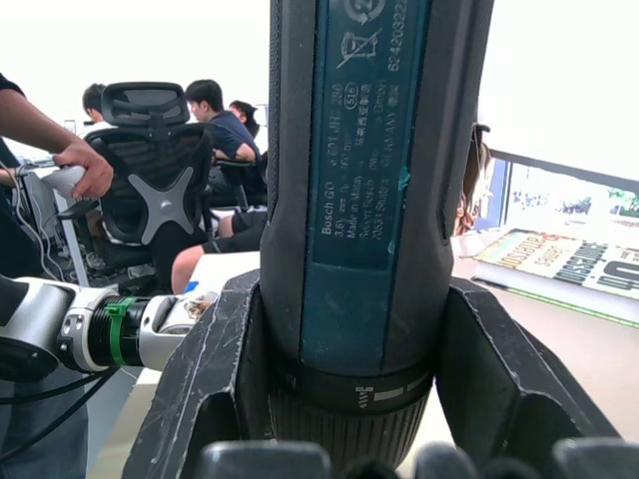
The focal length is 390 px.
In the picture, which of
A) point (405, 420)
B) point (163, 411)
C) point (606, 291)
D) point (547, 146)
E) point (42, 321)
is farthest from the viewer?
point (547, 146)

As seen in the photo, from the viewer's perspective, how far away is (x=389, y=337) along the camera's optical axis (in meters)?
0.070

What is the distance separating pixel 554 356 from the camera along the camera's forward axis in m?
0.062

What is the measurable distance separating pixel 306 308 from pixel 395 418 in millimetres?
30

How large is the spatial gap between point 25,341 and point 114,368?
0.227ft

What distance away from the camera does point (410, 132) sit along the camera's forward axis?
0.195 feet

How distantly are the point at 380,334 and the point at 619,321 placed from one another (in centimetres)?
48.9

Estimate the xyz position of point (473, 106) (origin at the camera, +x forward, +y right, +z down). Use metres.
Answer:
(0.063, 0.025, -0.021)

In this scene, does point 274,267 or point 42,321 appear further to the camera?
point 42,321

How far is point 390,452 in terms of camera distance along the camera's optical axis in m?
0.084

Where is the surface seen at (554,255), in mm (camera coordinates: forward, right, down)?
(532, 317, 25)

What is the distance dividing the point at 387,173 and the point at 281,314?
32mm

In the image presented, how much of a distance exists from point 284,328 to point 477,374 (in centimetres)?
3.5

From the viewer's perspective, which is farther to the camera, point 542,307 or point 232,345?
point 542,307

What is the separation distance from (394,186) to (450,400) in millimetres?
45

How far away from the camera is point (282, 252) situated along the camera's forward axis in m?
0.069

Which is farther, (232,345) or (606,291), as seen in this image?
(606,291)

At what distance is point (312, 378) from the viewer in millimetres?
74

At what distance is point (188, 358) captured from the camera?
6.2 cm

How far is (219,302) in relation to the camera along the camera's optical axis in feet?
0.241

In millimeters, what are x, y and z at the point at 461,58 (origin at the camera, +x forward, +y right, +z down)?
(59, 21, -27)

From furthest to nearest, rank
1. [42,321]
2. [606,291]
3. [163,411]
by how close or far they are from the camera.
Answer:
[606,291], [42,321], [163,411]

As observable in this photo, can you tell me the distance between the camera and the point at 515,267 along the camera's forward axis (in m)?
0.504
